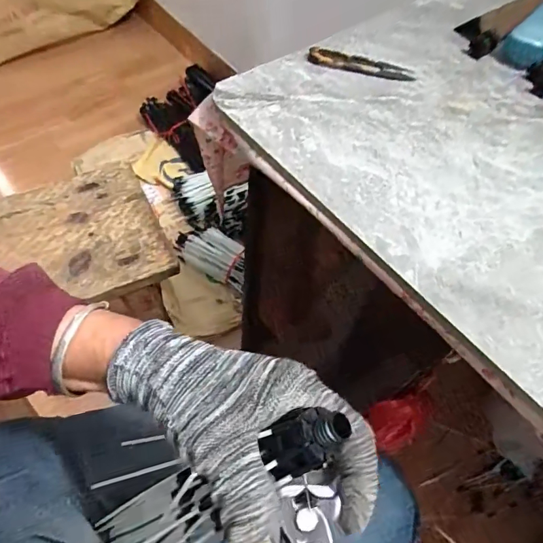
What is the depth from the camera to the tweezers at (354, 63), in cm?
48.5
